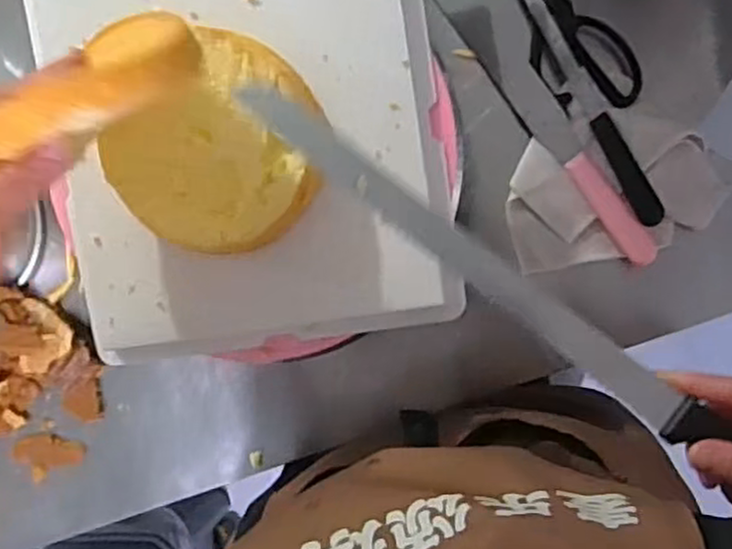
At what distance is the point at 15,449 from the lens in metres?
0.710

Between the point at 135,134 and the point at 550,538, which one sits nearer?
the point at 550,538

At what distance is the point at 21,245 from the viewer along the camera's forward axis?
688mm

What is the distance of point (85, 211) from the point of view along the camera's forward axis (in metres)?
0.540

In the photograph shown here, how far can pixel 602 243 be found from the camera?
0.601 m

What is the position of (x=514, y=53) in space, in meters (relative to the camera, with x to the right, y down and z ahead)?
(0.138, -0.198, 0.660)

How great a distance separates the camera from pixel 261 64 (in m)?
0.477

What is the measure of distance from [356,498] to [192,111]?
0.272 meters

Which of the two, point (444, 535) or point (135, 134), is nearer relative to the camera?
point (444, 535)

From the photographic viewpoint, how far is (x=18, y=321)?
0.681 m

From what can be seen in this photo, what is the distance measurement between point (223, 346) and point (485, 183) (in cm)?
28.3

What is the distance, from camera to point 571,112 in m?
0.599

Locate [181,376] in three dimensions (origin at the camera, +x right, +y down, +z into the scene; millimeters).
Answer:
(-166, 95, 673)

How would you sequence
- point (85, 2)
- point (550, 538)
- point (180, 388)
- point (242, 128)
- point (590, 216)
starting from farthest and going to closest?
1. point (180, 388)
2. point (590, 216)
3. point (85, 2)
4. point (242, 128)
5. point (550, 538)

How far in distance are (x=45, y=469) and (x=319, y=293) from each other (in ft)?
1.207

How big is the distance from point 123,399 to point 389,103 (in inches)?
15.05

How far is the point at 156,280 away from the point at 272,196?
0.112m

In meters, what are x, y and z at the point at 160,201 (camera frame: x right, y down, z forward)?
(-0.131, -0.046, 0.498)

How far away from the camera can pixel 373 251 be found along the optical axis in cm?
50.2

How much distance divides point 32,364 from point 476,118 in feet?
1.506

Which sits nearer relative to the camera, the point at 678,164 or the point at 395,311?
the point at 395,311

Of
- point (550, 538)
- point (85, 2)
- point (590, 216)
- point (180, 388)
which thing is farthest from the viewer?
point (180, 388)

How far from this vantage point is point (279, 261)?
516 mm
